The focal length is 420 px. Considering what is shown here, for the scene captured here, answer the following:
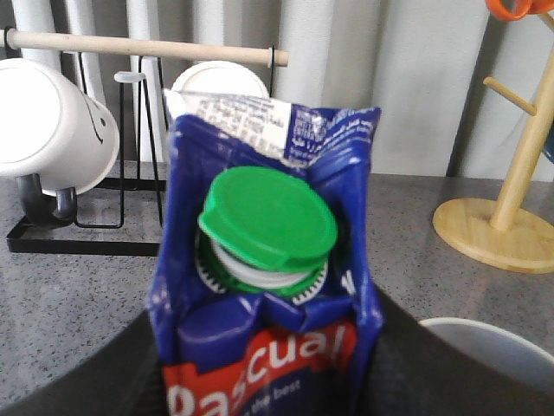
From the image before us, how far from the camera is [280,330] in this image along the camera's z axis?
0.085m

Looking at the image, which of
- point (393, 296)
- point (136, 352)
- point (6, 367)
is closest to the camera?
point (136, 352)

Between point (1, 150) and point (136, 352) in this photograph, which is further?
point (1, 150)

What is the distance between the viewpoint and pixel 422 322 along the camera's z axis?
201 mm

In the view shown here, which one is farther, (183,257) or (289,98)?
(289,98)

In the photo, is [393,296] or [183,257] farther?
[393,296]

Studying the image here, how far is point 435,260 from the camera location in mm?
418

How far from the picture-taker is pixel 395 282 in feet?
1.255

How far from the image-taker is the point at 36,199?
0.305 metres

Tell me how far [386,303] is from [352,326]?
1.1 cm

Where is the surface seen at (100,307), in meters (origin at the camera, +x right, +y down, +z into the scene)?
(-0.135, 0.091, 0.328)

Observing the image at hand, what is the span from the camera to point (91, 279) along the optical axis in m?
0.355

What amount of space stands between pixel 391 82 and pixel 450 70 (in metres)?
0.071

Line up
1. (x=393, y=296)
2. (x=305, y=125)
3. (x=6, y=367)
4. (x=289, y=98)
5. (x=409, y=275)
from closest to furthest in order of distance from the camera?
(x=305, y=125), (x=6, y=367), (x=393, y=296), (x=409, y=275), (x=289, y=98)

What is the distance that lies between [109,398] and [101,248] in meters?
0.350

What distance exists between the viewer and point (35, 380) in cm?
26.7

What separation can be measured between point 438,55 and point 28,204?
1.526ft

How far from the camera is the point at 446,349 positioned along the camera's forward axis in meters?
0.076

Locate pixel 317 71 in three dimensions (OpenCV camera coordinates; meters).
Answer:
(0.049, -0.143, 0.519)

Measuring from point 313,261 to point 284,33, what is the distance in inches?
19.21

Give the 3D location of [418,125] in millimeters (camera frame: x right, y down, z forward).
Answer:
(188, -85, 568)

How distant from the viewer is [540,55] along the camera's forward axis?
528 mm

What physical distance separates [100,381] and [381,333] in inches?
1.97
